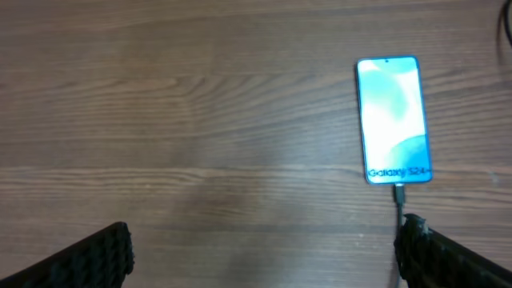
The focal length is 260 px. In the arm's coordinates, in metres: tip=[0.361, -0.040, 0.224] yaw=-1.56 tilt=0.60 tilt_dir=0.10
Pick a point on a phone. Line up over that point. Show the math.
Phone: pixel (392, 107)
Going straight down, the gripper lands at: (266, 197)
Gap right in the image ≈ 0.153 m
Gap up in the image ≈ 0.110 m
Image right, in the arm's axes = (cos(yaw), sin(yaw)) = (cos(-1.56), sin(-1.56)) = (0.011, -1.000)
Image up, in the arm's axes = (-sin(yaw), cos(yaw)) = (1.000, 0.011)
Move = gap right × image right + gap up × image up = 0.153 × (0.011, -1.000) + 0.110 × (1.000, 0.011) = (0.112, -0.152) m
Goal = tip + move = (0.361, -0.040) + (0.112, -0.152) = (0.473, -0.192) m
Distance to move = √(0.112² + (-0.152)²) = 0.189 m
Lined up before the move (within 0.02 m)? 0.189 ≥ 0.02, so no
